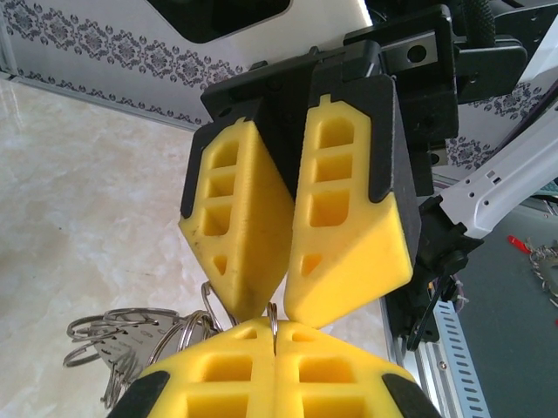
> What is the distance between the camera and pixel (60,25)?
Approx. 0.609 m
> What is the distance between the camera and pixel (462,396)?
Approx. 0.429 m
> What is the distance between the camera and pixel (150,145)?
Approx. 0.583 m
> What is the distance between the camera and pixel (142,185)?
Approx. 0.520 m
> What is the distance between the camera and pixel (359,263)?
Approx. 0.086 m
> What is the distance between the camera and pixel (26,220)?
Approx. 0.427 m
